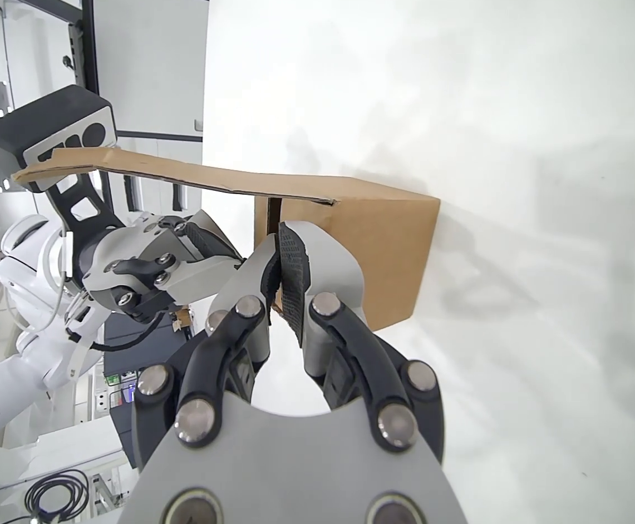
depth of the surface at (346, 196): 12.3 cm
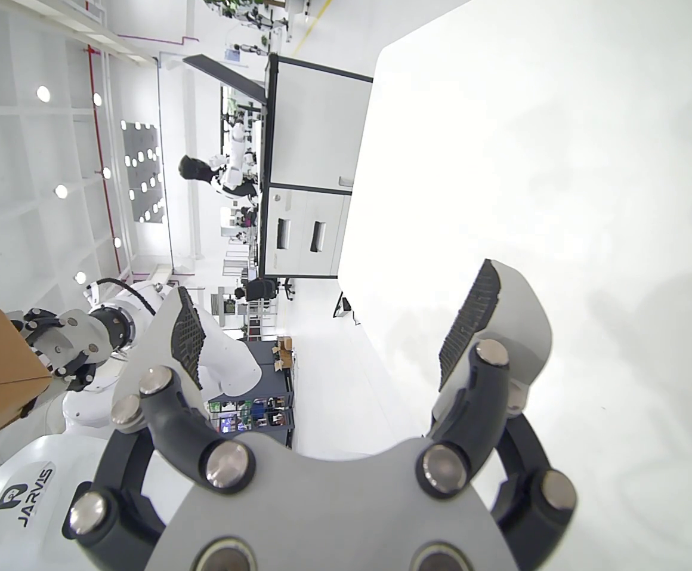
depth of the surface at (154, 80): 524.8 cm
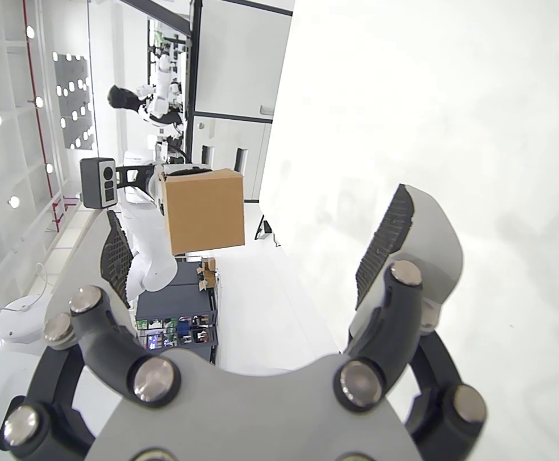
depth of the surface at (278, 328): 258.6 cm
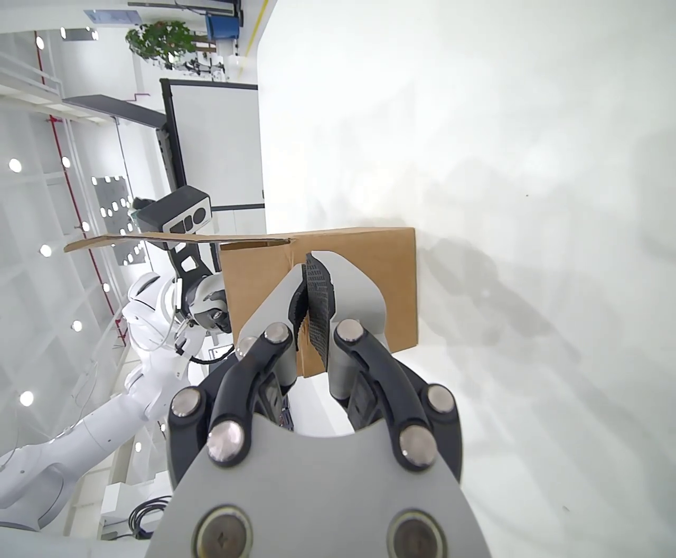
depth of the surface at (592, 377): 8.0 cm
